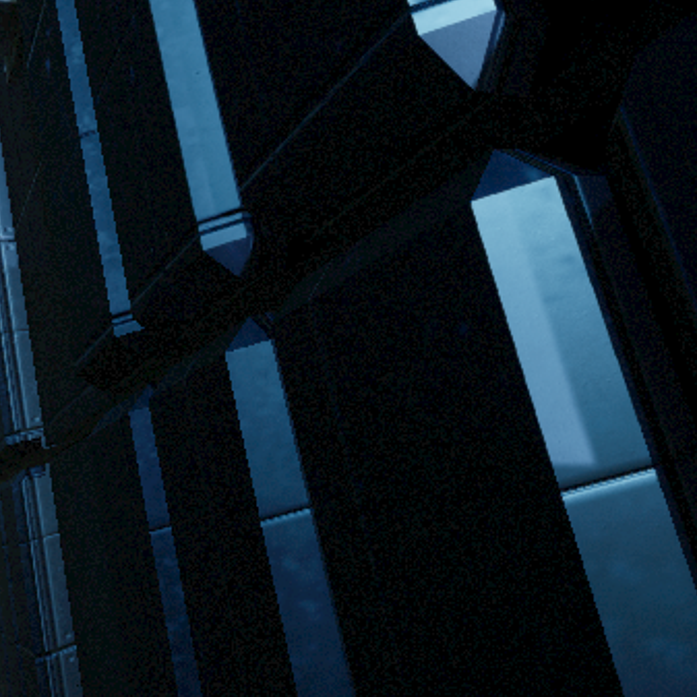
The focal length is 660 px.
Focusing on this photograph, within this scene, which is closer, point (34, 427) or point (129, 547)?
point (129, 547)

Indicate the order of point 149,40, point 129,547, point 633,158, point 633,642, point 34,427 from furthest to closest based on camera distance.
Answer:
point 34,427 > point 129,547 > point 149,40 > point 633,642 > point 633,158

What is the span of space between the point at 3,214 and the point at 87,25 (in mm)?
3518

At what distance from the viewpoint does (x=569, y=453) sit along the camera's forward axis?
88 cm

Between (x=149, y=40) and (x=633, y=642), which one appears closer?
(x=633, y=642)

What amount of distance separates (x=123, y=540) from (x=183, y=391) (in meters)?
1.03

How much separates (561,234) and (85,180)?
7.24 feet

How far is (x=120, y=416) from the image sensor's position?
2.58 m

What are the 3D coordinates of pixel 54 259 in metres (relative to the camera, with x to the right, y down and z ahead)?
(-1.78, -0.58, 4.19)

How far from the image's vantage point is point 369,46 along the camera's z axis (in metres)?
1.05

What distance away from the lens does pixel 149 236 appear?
2.07 meters

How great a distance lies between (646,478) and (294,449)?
0.96 m

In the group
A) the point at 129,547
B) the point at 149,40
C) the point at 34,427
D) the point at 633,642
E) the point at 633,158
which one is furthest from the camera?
the point at 34,427

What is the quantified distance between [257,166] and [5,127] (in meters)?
4.59

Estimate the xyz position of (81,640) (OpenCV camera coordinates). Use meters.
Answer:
(-1.69, 1.83, 4.75)

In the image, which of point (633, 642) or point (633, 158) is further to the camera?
point (633, 642)

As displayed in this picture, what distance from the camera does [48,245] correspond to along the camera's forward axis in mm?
4293

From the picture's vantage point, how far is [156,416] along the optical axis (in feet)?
7.32

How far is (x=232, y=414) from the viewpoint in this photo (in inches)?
67.9

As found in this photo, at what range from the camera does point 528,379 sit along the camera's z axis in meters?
0.89

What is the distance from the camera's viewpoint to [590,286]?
34.6 inches

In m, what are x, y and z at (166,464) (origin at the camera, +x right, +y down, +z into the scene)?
(-0.56, 0.34, 2.20)

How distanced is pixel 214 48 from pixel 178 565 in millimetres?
1548
